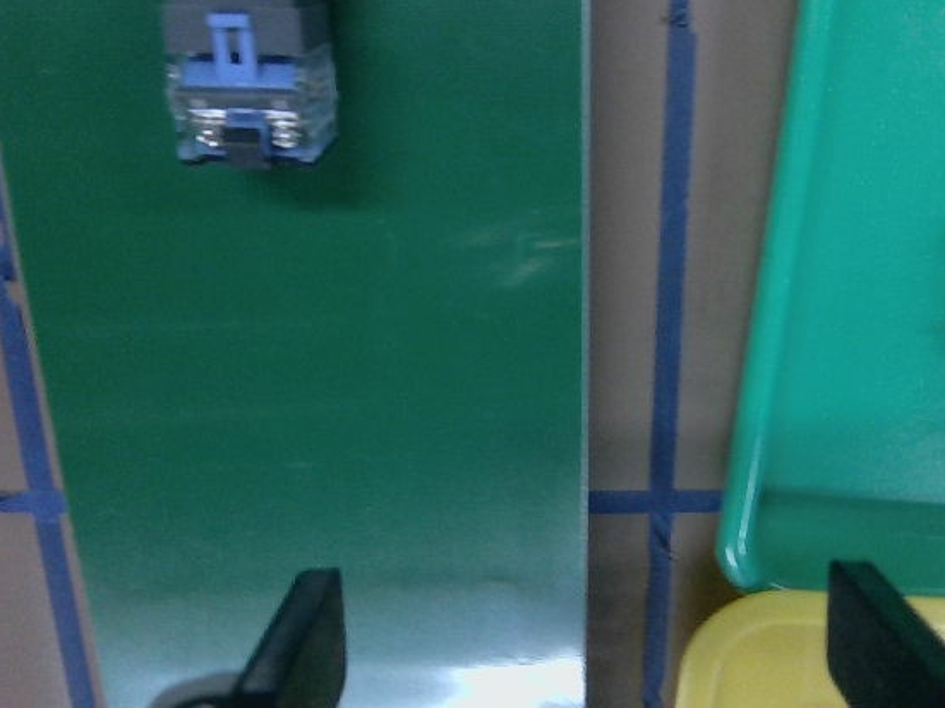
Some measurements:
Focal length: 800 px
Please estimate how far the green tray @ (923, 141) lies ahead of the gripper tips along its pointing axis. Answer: 12.4 cm
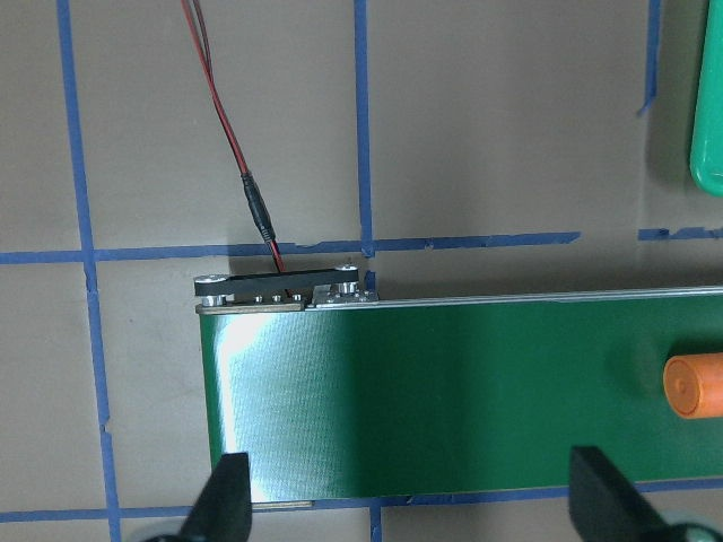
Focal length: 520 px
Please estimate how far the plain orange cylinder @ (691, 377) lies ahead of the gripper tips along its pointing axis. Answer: 21.9 cm
